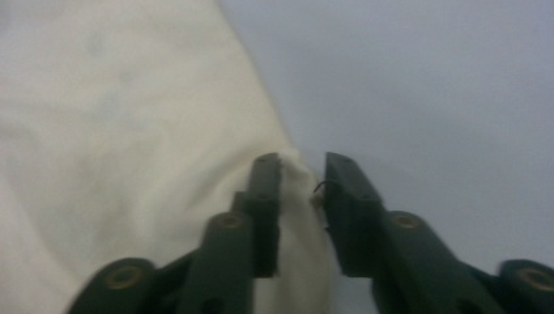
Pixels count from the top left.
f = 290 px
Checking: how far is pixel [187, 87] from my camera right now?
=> About 12.8 centimetres.
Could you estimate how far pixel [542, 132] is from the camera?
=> About 12.6 centimetres.
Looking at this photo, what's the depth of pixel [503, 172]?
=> About 12.2 centimetres.
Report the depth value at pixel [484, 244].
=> About 11.5 centimetres.
